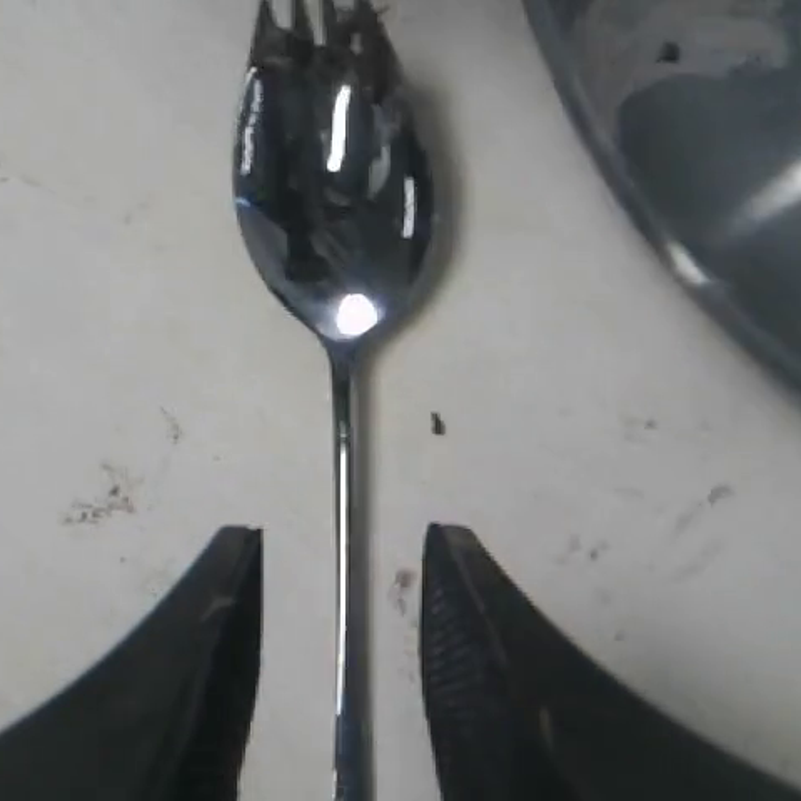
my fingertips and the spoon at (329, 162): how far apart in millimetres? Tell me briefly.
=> About 74 mm straight-line.
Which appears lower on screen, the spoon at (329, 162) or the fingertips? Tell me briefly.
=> In the photo, the fingertips appear lower than the spoon at (329, 162).
